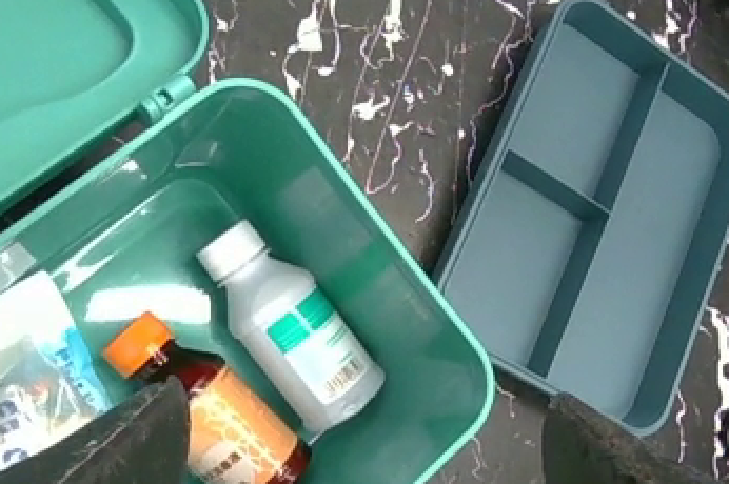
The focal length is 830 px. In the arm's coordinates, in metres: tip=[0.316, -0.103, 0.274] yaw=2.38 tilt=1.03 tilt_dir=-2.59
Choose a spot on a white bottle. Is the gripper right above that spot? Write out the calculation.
White bottle: pixel (285, 318)
Going straight down, the gripper lands at: (159, 397)
Gap right in the picture ≈ 0.047 m
Gap up in the picture ≈ 0.035 m
Picture right, in the arm's axes = (cos(yaw), sin(yaw)) = (cos(2.38), sin(2.38)) = (-0.724, 0.690)
Picture up, in the arm's axes = (-sin(yaw), cos(yaw)) = (-0.690, -0.724)
Move = gap right × picture right + gap up × picture up = 0.047 × (-0.724, 0.690) + 0.035 × (-0.690, -0.724) = (-0.058, 0.007) m
New position = tip + move = (0.316, -0.103) + (-0.058, 0.007) = (0.258, -0.096) m
Length of the move = √((-0.058)² + 0.007²) = 0.058 m
Lined up (within 0.02 m)? 0.058 ≥ 0.02, so no
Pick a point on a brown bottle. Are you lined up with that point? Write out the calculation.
Brown bottle: pixel (247, 455)
Going straight down, the gripper lands at: (159, 397)
Gap right in the picture ≈ 0.031 m
Gap up in the picture ≈ -0.024 m
Picture right, in the arm's axes = (cos(yaw), sin(yaw)) = (cos(2.38), sin(2.38)) = (-0.724, 0.690)
Picture up, in the arm's axes = (-sin(yaw), cos(yaw)) = (-0.690, -0.724)
Move = gap right × picture right + gap up × picture up = 0.031 × (-0.724, 0.690) + (-0.024) × (-0.690, -0.724) = (-0.006, 0.039) m
New position = tip + move = (0.316, -0.103) + (-0.006, 0.039) = (0.310, -0.064) m
Length of the move = √((-0.006)² + 0.039²) = 0.039 m
Lined up (within 0.02 m)? 0.039 ≥ 0.02, so no
